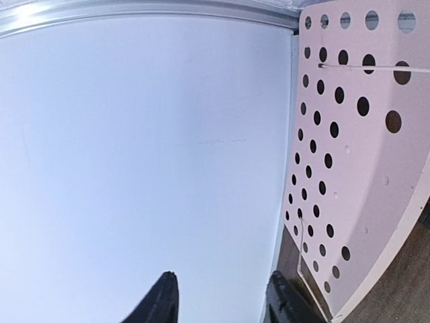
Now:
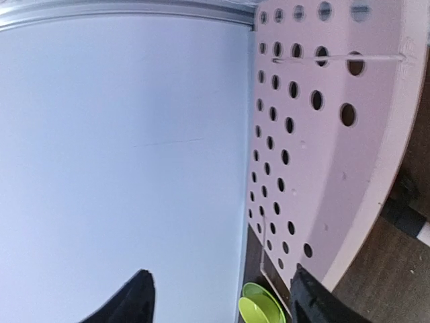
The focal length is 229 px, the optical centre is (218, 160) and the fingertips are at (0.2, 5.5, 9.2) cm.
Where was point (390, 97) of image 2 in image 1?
out of view
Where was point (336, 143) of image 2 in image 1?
[381, 149]
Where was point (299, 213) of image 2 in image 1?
[340, 216]
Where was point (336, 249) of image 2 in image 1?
[376, 252]
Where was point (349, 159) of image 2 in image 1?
[394, 164]
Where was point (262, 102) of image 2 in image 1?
[306, 106]
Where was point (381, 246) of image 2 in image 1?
[415, 252]
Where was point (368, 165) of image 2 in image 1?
[413, 171]
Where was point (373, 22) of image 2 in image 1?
[420, 34]
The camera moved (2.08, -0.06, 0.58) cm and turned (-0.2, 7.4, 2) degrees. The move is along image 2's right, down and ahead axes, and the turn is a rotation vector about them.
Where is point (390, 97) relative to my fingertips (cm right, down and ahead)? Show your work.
Match in image 1: out of view, so can't triangulate
Depth by eye ~ 12.0 cm
Right of the camera ~ 11.7 cm
Down from the camera ~ -4.2 cm
From the fingertips = (right, down, depth) - fingertips = (11.7, -4.2, 12.0) - (0.2, 5.5, 9.2) = (11.5, -9.7, 2.8) cm
Between the fingers? no
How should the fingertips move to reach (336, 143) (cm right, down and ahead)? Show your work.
Match in image 1: (381, 149)
Lens distortion: too large to triangulate
Depth by eye ~ 18.5 cm
Right of the camera ~ 10.5 cm
Down from the camera ~ -1.5 cm
From the fingertips = (right, down, depth) - fingertips = (10.5, -1.5, 18.5) - (0.2, 5.5, 9.2) = (10.3, -7.0, 9.3) cm
Between the fingers? no
